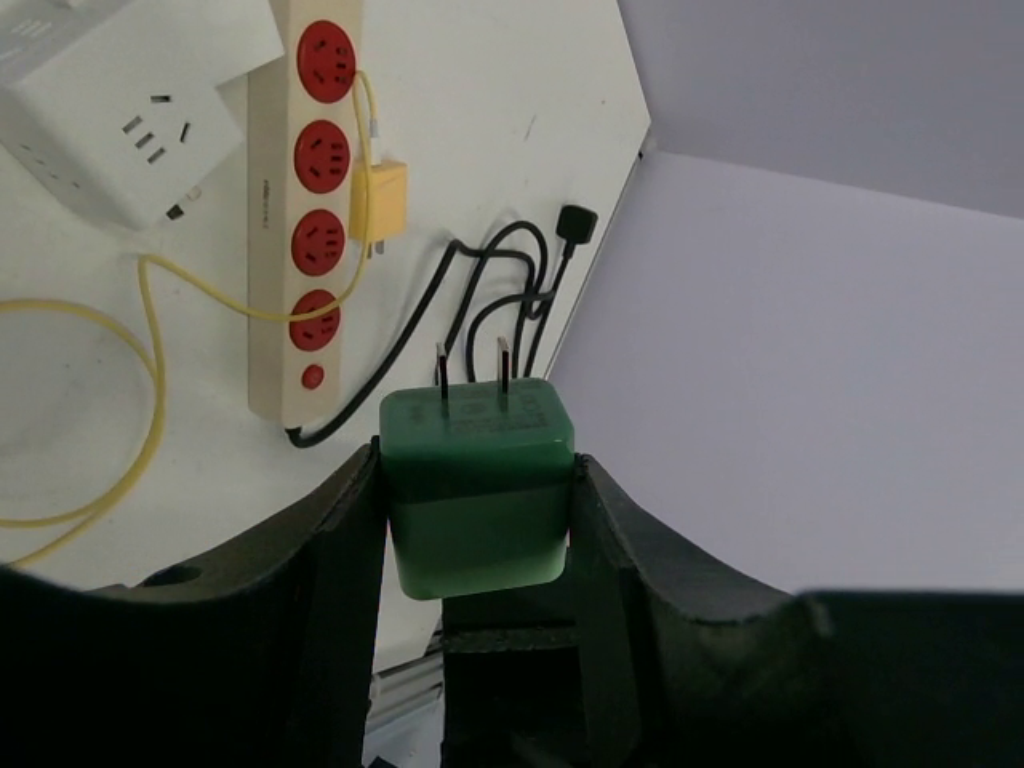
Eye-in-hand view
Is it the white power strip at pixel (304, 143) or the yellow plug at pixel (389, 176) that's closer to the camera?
Should be the white power strip.
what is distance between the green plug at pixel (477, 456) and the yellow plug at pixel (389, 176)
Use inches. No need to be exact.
Estimated: 11 in.
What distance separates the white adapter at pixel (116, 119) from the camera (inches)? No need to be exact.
Close to 8 in.
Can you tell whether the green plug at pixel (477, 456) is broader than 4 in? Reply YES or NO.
NO
